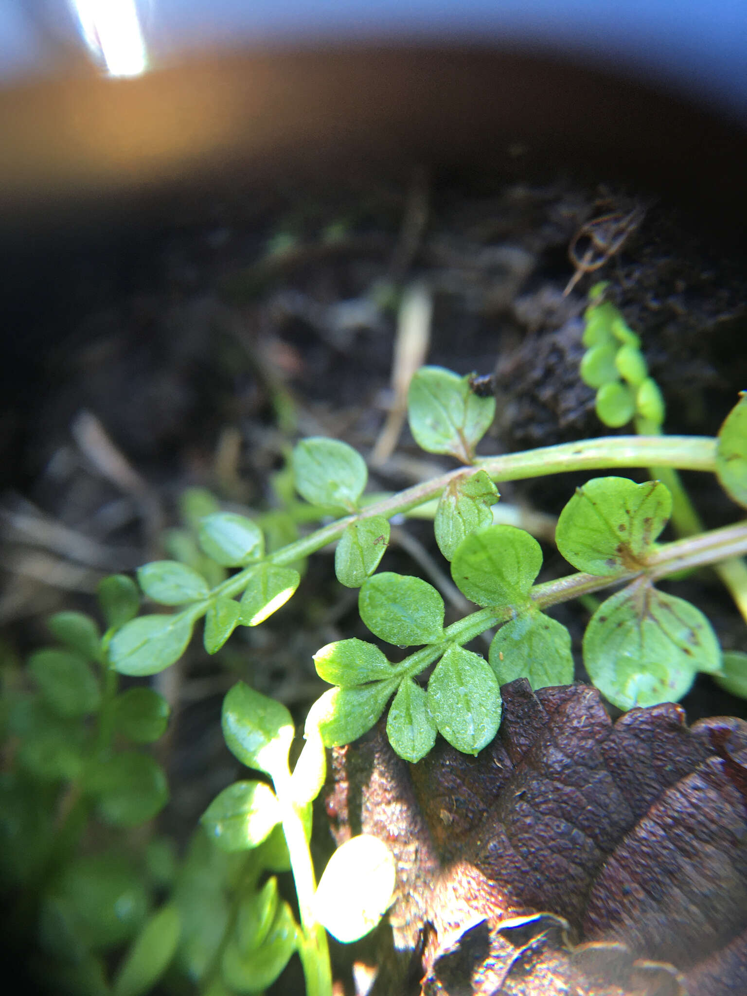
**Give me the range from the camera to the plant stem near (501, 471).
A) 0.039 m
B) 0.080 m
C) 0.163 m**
A) 0.039 m

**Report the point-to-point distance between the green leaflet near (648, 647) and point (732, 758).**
0.007 m.

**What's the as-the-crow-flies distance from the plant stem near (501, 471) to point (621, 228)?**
0.016 m.

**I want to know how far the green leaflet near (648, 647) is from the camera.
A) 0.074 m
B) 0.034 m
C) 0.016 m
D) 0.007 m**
B) 0.034 m

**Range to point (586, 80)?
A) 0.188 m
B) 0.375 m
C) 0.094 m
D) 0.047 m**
D) 0.047 m

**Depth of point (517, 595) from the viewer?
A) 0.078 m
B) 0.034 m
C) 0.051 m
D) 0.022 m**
B) 0.034 m

